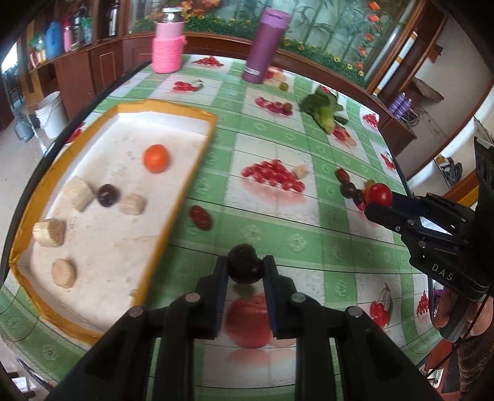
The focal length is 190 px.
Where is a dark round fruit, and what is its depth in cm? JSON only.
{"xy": [245, 268], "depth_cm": 11.0}
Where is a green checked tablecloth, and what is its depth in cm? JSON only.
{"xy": [296, 244], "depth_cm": 22.3}
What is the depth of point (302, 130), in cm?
34.9
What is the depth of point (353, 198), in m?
0.293
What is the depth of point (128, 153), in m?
0.219
